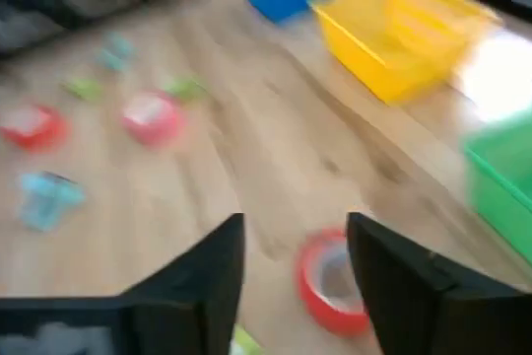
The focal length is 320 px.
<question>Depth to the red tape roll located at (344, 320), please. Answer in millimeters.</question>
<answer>198 mm</answer>
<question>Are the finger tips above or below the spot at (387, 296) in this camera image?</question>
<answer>above</answer>
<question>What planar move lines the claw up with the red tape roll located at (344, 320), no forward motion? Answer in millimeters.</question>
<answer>right: 33 mm, down: 98 mm</answer>
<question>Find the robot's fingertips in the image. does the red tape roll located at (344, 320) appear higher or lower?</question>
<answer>lower</answer>
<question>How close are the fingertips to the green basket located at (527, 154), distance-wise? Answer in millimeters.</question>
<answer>208 mm</answer>
